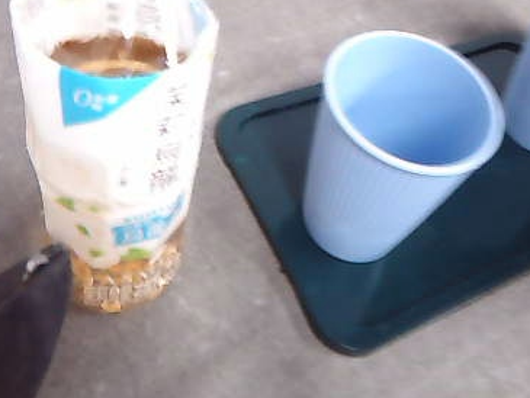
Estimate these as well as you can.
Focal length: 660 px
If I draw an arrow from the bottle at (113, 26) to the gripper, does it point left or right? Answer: right
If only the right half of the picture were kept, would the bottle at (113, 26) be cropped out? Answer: yes
